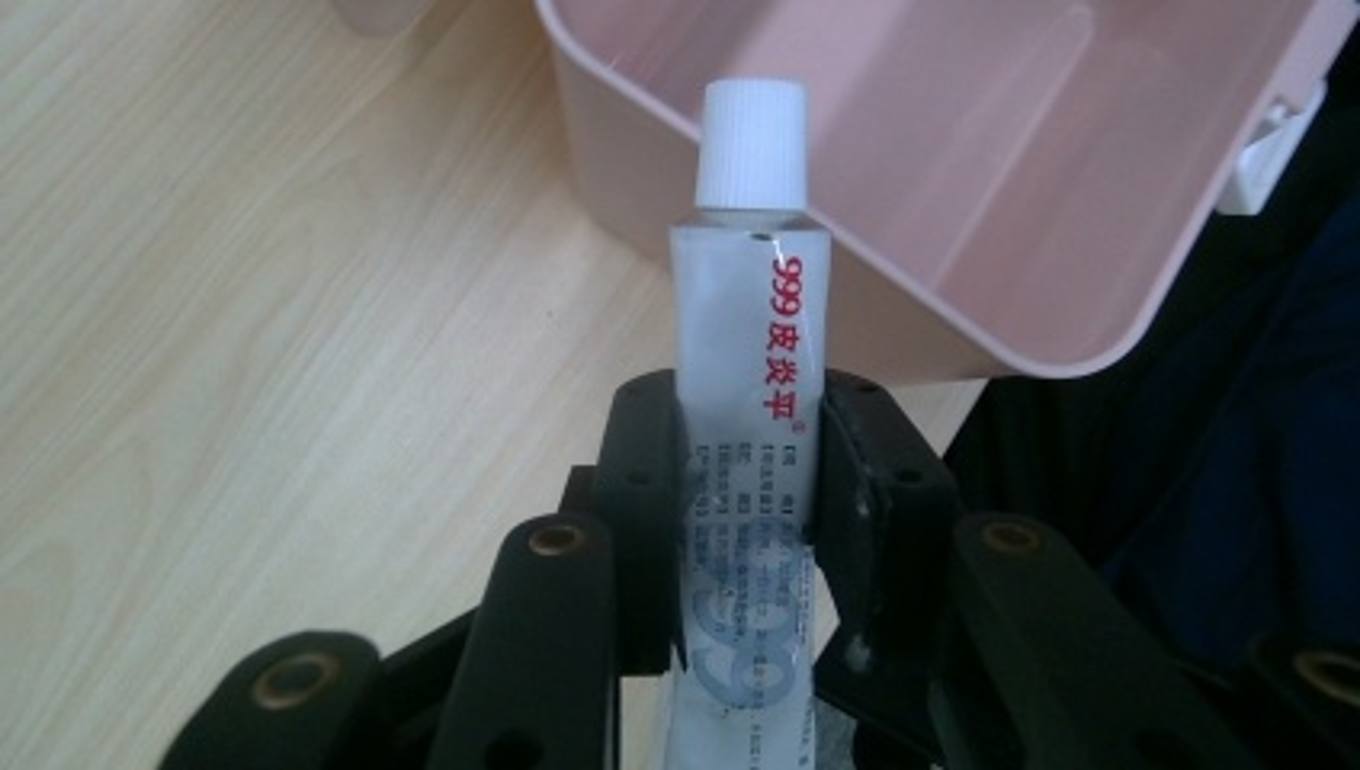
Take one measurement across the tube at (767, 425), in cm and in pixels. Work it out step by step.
Actual span ~ 1.8 cm
Edge pixels: (685, 424), (820, 426)
Apparent span = sqrt((820 - 685)**2 + (426 - 424)**2) = 135 px
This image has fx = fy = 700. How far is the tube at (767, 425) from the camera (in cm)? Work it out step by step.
Distance from the camera = focal length * actual span / apparent span = 700 * 1.8 / 135 = 9.3 cm
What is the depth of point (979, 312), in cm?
26.3
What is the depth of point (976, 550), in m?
0.068
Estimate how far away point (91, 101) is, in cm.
24.6
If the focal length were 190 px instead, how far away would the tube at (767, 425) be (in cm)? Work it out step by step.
Distance from the camera = focal length * actual span / apparent span = 190 * 1.8 / 135 = 2.5 cm
